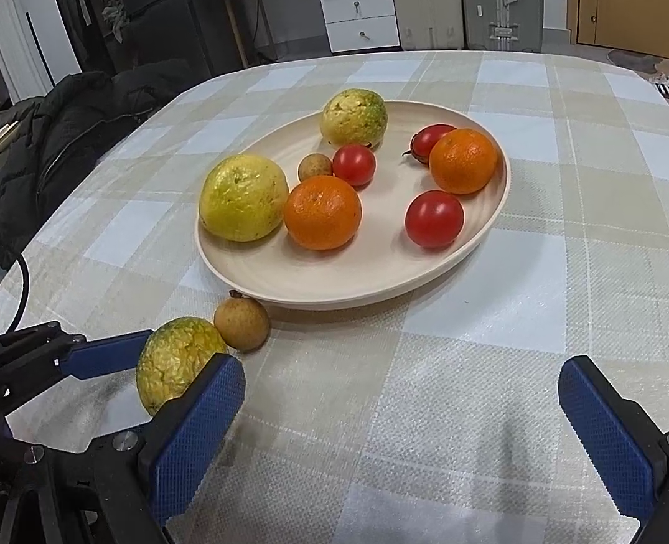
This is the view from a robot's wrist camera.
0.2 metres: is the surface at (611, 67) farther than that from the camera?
Yes
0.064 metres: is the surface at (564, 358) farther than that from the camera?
Yes
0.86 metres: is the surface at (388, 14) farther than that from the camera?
Yes
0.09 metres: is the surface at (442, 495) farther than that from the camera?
Yes
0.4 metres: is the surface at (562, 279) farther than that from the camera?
No
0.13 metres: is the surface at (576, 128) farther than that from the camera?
Yes
